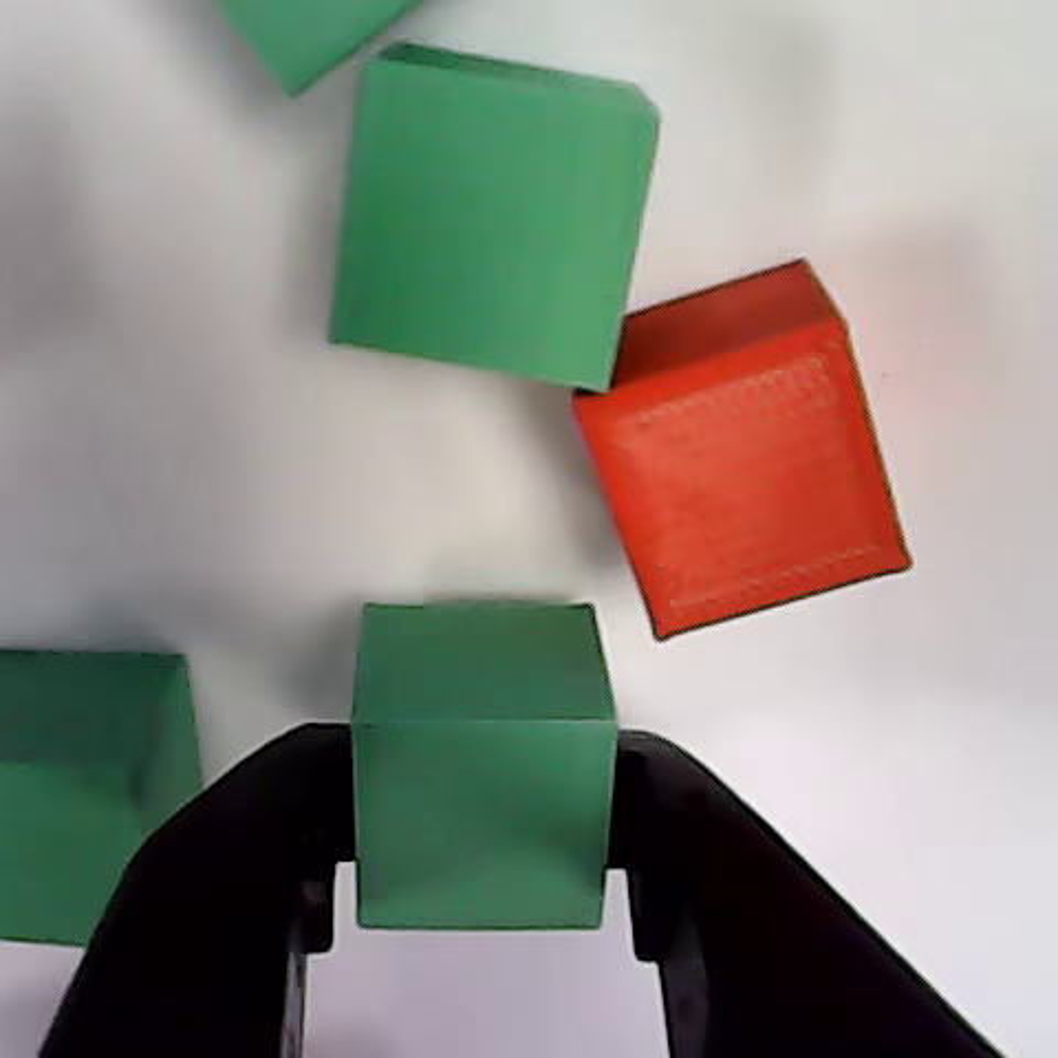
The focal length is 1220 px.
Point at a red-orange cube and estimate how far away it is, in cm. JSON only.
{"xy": [732, 441], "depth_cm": 9.3}
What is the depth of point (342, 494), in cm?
11.2
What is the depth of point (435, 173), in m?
0.08
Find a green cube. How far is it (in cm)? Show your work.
Position in the image: (497, 177)
Opposite edges: (348, 189), (636, 242)
Span in the image = √((636 - 348)² + (242 - 189)²) = 293 px
Physical span ≈ 2.1 cm
Distance from the camera = focal length · physical span / span in the image = 1220 · 2.1 / 293 = 8.7 cm
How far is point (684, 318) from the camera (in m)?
0.10
